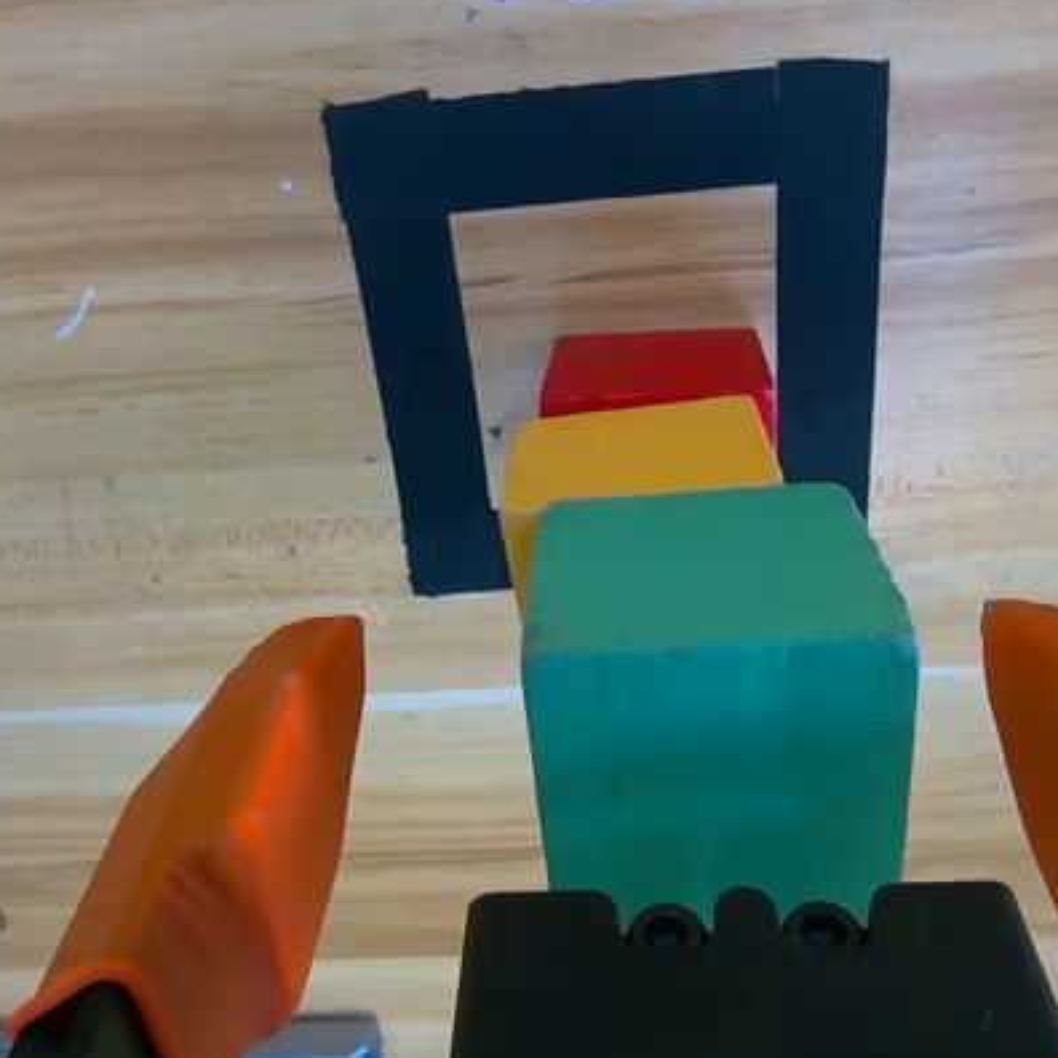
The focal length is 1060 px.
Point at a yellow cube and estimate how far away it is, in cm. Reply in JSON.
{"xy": [703, 442], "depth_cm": 16.0}
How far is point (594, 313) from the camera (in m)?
0.208
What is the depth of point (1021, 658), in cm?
12.7
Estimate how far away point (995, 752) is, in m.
0.259
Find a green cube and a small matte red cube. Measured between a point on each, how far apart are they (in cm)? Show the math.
Green cube: at (722, 655), depth: about 10.7 cm
Small matte red cube: at (602, 370), depth: about 19.1 cm
Gap across the image: about 4.8 cm
Depth gap = 19.1 - 10.7 = 8.4 cm
Distance = sqrt(gap across the image^2 + depth gap^2) = sqrt(4.8^2 + 8.4^2) = 9.7 cm
